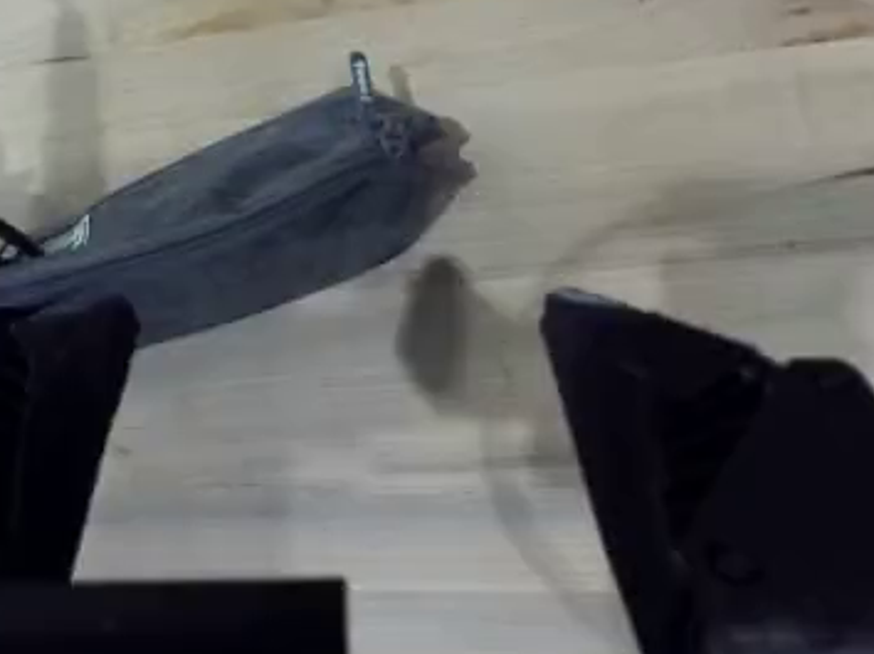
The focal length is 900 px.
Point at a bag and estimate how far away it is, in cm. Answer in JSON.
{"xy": [312, 193], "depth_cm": 36.2}
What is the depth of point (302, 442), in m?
0.445
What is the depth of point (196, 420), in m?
0.460
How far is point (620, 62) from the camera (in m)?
0.412
